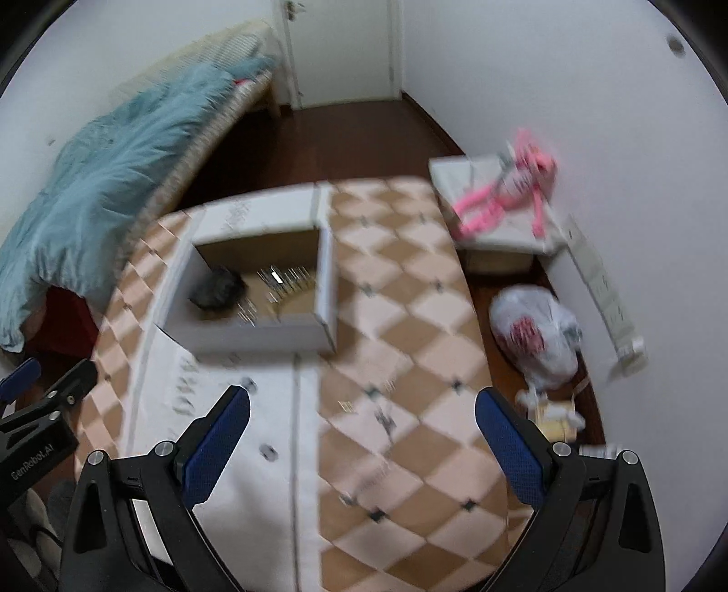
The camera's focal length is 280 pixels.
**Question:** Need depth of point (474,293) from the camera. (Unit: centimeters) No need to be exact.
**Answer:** 84 centimeters

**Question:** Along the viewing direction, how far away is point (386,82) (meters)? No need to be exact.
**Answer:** 1.78 meters

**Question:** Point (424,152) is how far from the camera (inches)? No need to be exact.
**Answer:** 53 inches

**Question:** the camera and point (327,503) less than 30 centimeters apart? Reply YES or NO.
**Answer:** YES

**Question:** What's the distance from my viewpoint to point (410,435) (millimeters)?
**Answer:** 241 millimeters

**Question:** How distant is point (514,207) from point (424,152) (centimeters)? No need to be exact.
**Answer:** 83 centimeters

